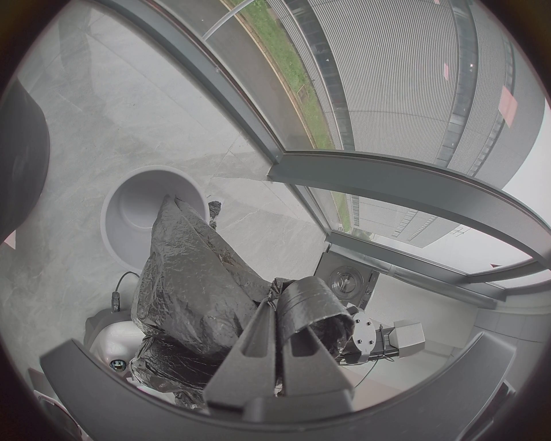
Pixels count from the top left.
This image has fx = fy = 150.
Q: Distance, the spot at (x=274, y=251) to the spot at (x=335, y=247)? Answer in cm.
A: 134.7 cm
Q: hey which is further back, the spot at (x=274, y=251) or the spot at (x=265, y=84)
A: the spot at (x=274, y=251)
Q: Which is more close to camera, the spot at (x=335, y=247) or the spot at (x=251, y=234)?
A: the spot at (x=251, y=234)
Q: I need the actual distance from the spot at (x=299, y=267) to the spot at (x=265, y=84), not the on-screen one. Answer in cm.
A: 146.7 cm
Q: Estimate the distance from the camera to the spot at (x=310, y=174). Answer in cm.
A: 64.9 cm
